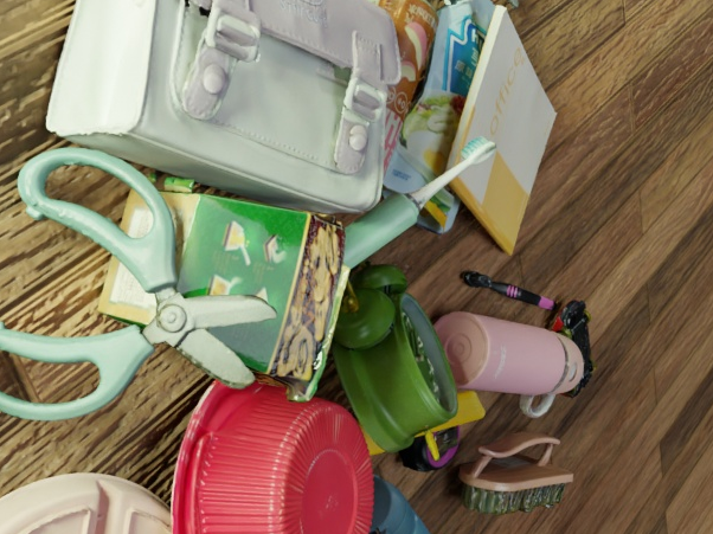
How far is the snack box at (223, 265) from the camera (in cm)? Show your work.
Edges: (107, 264), (334, 328)
Physical span across the line of sight ~ 14.2 cm
Span in pixels = sqrt((334 - 107)**2 + (328 - 264)**2) = 236 px
Focal length ~ 1090 px
Distance = focal length * physical span / span in pixels = 1090 * 14.2 / 236 = 65.6 cm
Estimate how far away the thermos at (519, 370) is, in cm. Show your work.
Edges: (433, 327), (583, 377)
Physical span across the line of sight ~ 14.4 cm
Span in pixels = sqrt((583 - 433)**2 + (377 - 327)**2) = 158 px
Distance = focal length * physical span / span in pixels = 1090 * 14.4 / 158 = 99.3 cm
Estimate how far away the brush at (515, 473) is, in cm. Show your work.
Edges: (457, 475), (573, 475)
Physical span across the line of sight ~ 11.1 cm
Span in pixels = 573 - 457 = 116 px
Distance = focal length * physical span / span in pixels = 1090 * 11.1 / 116 = 104.3 cm
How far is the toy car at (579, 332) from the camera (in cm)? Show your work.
Edges: (566, 302), (585, 387)
Physical span across the line of sight ~ 9.0 cm
Span in pixels = sqrt((585 - 566)**2 + (387 - 302)**2) = 87 px
Distance = focal length * physical span / span in pixels = 1090 * 9.0 / 87 = 112.8 cm
